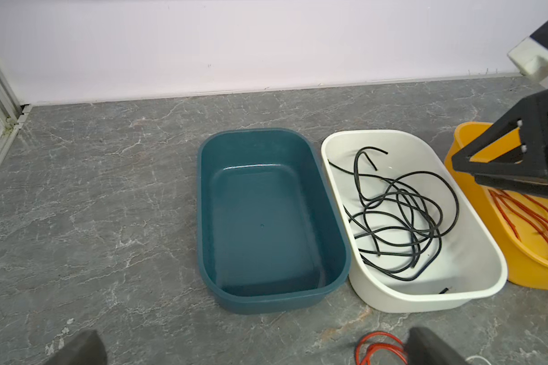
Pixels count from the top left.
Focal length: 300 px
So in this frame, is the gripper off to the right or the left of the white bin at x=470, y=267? left
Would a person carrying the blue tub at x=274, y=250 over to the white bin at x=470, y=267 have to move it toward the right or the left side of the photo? right
